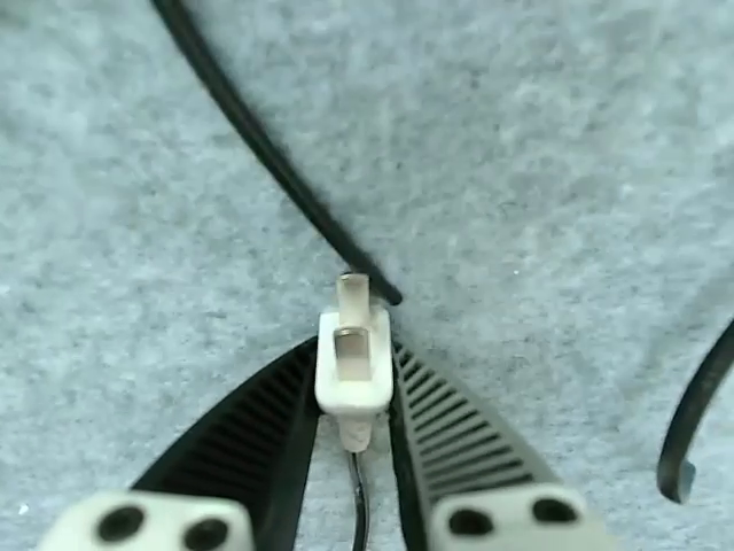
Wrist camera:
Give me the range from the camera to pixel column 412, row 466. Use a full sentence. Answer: The depth of pixel column 412, row 466 is 8.8 centimetres.
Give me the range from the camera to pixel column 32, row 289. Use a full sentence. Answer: The depth of pixel column 32, row 289 is 9.9 centimetres.
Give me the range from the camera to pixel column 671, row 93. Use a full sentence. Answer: The depth of pixel column 671, row 93 is 7.8 centimetres.
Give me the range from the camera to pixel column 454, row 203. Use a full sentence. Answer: The depth of pixel column 454, row 203 is 9.0 centimetres.
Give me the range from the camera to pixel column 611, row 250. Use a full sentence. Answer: The depth of pixel column 611, row 250 is 10.0 centimetres.
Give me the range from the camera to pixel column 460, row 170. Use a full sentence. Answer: The depth of pixel column 460, row 170 is 8.6 centimetres.
